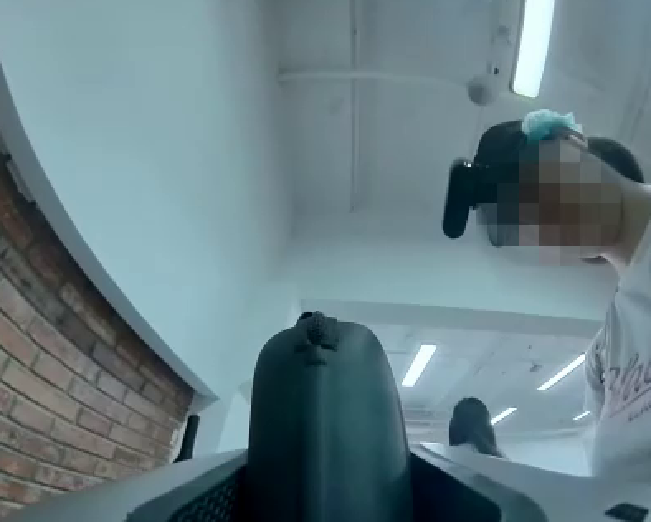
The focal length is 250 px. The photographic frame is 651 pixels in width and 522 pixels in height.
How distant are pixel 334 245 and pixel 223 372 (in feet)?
3.731

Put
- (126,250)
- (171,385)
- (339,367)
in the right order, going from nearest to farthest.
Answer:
(339,367) < (126,250) < (171,385)

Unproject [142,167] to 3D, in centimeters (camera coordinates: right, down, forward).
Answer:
(-48.1, -27.0, 59.5)

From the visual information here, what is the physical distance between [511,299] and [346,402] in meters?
1.581

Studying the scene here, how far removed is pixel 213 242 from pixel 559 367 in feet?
11.743

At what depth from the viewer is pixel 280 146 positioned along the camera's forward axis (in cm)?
174.2

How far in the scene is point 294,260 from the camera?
1.722 m

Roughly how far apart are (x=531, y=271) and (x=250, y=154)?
6.095 feet

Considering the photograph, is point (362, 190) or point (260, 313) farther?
point (362, 190)

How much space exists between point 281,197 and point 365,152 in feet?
2.380

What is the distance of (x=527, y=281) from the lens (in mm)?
1327

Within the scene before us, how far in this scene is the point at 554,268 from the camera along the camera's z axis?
1416 mm

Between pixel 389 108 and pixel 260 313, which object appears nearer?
pixel 260 313

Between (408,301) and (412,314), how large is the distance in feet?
0.312

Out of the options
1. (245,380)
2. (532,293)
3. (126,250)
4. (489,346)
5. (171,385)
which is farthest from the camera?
(489,346)

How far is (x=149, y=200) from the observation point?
62.9cm

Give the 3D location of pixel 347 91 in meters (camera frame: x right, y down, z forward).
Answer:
(0.143, -1.207, 1.677)

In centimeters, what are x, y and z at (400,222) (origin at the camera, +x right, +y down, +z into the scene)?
(59.1, -32.1, 196.8)

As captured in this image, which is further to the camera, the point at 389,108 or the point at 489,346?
the point at 489,346

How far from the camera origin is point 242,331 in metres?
1.225

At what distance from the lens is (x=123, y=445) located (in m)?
0.518

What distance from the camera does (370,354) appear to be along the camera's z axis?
3.58 inches

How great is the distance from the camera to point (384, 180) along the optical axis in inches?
79.17
